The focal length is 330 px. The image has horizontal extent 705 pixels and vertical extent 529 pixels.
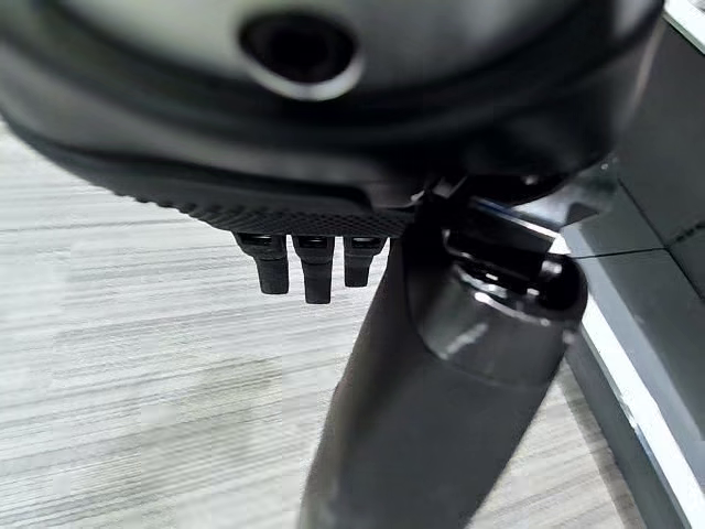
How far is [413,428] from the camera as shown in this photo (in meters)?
0.086

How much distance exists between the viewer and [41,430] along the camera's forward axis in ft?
1.661

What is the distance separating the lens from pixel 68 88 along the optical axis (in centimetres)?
4.6

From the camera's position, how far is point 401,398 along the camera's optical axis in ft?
0.277

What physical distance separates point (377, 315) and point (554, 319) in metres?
0.046

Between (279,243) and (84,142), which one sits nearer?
(84,142)

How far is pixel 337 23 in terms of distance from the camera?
42 mm

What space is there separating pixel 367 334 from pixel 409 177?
54 millimetres

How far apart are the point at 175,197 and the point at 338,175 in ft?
0.110

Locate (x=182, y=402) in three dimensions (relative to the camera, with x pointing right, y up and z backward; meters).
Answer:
(-0.304, -0.206, -0.547)

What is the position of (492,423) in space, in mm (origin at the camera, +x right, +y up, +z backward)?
(30, -35, -80)

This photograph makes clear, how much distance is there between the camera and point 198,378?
0.563 m

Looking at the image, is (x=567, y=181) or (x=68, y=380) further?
(x=68, y=380)

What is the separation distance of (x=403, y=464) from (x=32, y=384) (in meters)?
0.710

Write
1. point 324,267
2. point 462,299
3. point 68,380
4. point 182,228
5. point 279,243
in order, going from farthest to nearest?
point 182,228, point 68,380, point 324,267, point 279,243, point 462,299

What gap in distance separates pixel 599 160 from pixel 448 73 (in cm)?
4.4

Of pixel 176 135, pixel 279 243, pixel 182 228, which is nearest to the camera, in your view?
pixel 176 135

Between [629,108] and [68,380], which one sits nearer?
[629,108]

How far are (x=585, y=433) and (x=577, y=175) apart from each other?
0.721 m

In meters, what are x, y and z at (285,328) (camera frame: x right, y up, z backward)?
(-0.152, -0.096, -0.616)

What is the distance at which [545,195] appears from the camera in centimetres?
7.5

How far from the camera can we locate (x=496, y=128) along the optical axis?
0.055 metres

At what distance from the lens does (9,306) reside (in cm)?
56.2
